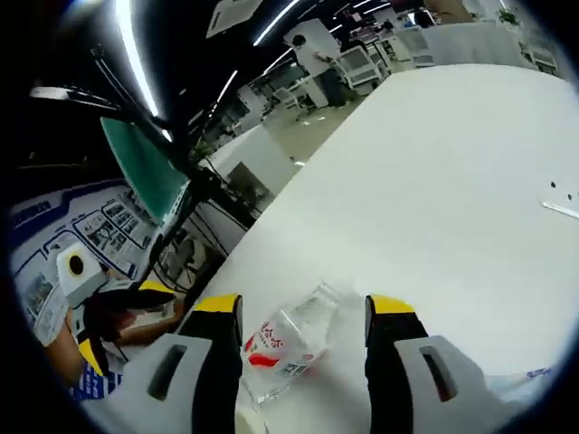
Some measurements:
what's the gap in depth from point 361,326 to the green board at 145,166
165 mm.

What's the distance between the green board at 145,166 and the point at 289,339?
430 mm.

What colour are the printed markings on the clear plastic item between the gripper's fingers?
Red and white

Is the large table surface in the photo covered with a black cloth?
No, the table surface is white and uncovered.

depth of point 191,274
1570 mm.

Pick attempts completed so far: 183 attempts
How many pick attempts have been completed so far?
183 attempts

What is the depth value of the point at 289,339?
128 mm.

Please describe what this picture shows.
A gripper with yellow-tipped fingers is positioned over a clear plastic packet on a white table, with an open office and a standing person in the background.

